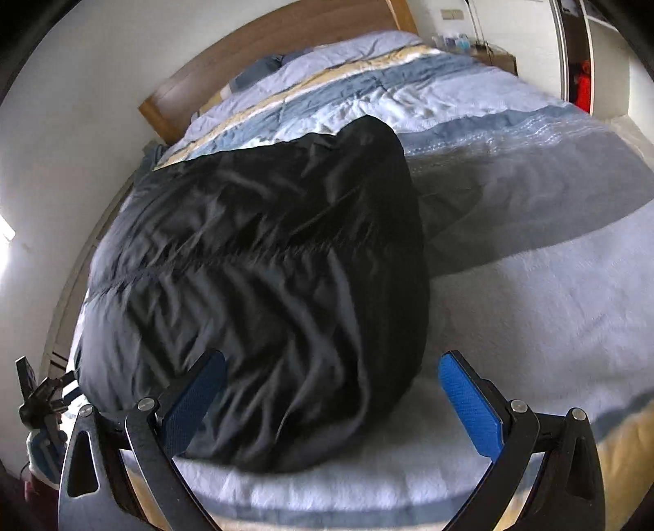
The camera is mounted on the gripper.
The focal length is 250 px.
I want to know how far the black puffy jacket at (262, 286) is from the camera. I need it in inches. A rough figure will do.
6
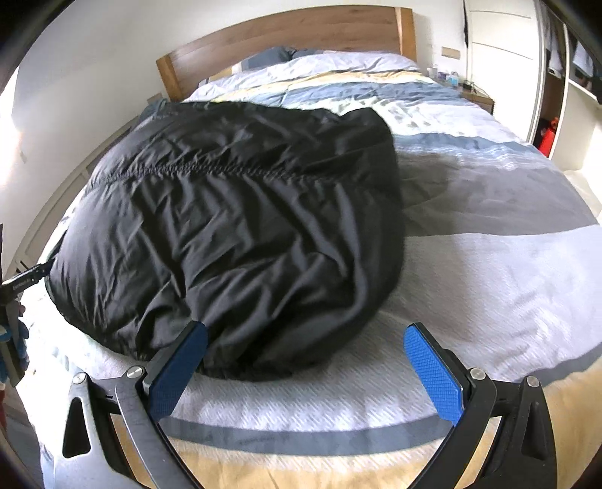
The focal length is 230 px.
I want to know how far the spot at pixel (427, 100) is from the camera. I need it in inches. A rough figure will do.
21
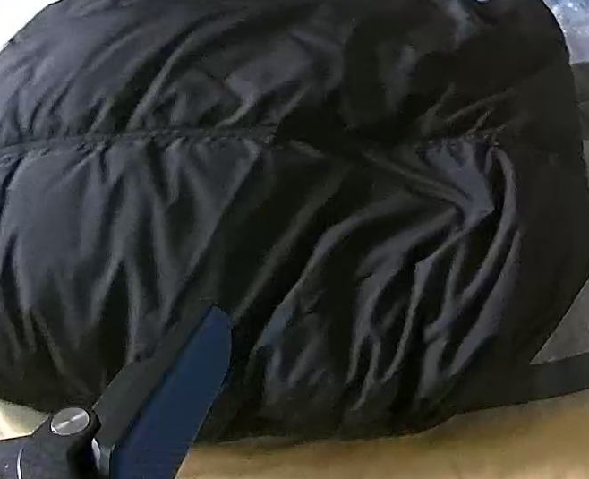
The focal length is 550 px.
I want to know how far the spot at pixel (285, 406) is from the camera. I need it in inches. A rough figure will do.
10
